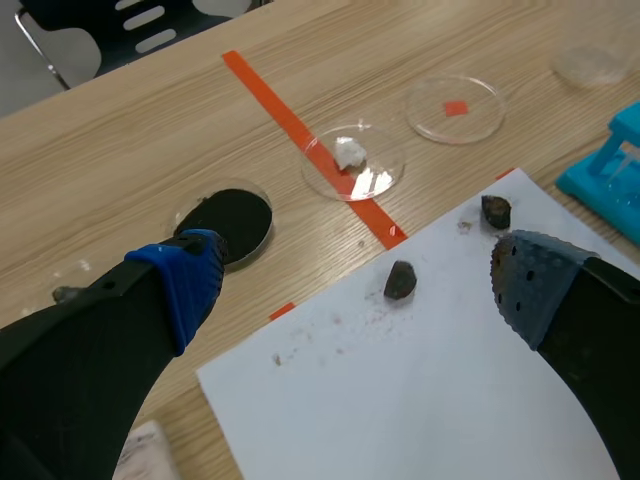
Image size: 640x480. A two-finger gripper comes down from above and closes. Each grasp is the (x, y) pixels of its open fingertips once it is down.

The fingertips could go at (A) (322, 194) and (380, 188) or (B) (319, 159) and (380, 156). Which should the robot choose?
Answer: B

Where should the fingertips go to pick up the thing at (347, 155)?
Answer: [[322, 159], [377, 155]]

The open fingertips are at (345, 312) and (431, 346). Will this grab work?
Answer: No

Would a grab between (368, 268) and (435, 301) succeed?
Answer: Yes

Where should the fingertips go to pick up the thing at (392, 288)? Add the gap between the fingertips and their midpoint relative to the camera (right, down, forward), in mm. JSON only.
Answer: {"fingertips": [[375, 273], [428, 296]], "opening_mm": 41, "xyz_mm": [55, 26, 278]}

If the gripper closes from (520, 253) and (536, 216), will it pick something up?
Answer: No

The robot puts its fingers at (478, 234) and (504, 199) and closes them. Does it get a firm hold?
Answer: Yes

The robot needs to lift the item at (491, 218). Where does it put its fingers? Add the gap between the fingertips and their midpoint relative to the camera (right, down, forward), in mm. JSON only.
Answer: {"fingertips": [[473, 239], [503, 193]], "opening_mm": 52, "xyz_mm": [127, -24, 300]}

